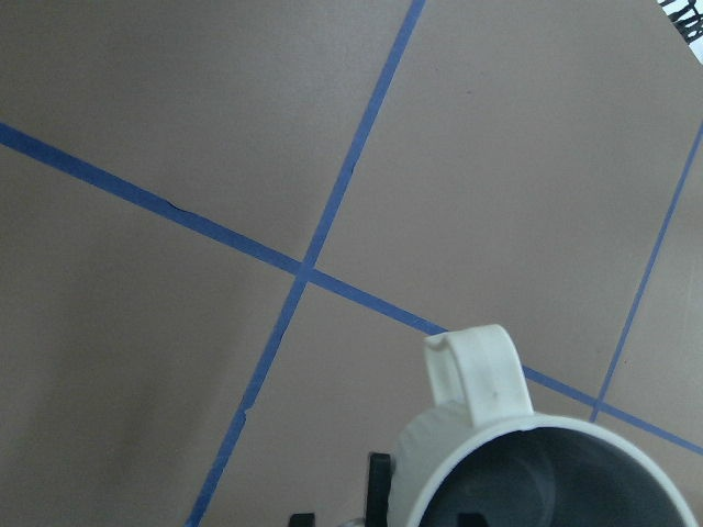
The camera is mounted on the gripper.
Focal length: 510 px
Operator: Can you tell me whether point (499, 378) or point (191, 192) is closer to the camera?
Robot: point (499, 378)
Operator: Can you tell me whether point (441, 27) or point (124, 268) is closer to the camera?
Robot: point (124, 268)
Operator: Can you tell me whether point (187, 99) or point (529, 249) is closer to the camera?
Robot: point (187, 99)
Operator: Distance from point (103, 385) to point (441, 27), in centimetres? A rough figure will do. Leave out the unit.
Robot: 34
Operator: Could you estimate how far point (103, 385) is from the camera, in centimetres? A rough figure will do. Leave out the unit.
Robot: 30
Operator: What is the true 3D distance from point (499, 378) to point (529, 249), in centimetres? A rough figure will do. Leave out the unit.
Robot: 33
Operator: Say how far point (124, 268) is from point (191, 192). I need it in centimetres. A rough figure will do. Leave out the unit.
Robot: 6
